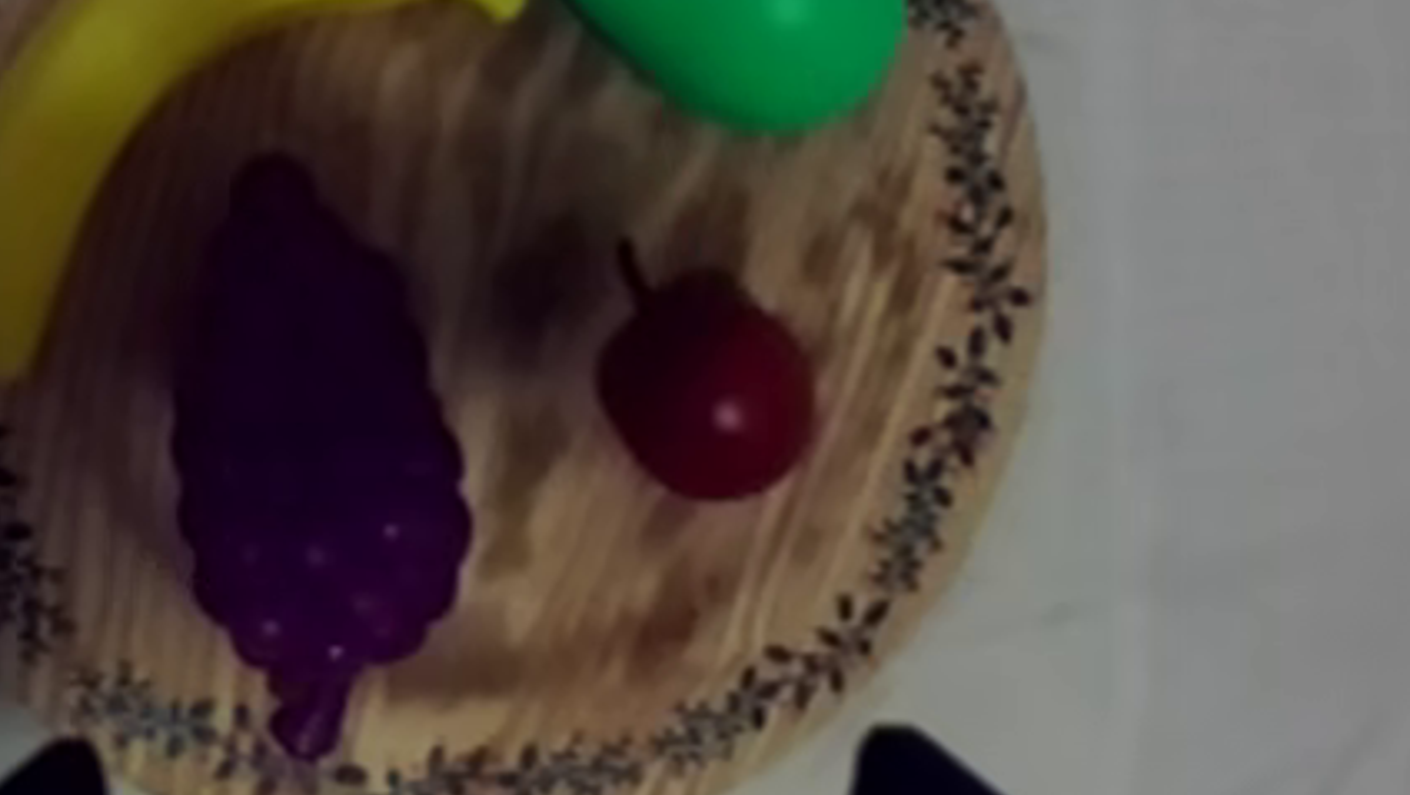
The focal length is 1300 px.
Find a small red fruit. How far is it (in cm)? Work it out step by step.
Position in the image: (700, 370)
Endpoints: (686, 497), (730, 278)
Span in pixels = sqrt((730 - 686)**2 + (497 - 278)**2) = 223 px
True span ~ 5.0 cm
Depth = focal length * true span / span in pixels = 1300 * 5.0 / 223 = 29.1 cm
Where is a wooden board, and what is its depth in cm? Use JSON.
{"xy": [663, 640], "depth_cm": 31.4}
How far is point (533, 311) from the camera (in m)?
0.296
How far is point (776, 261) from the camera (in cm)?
31.2
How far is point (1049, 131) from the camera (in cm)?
31.4
